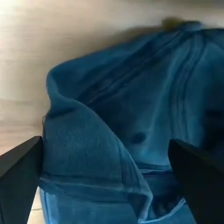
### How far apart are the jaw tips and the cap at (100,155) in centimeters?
1.1

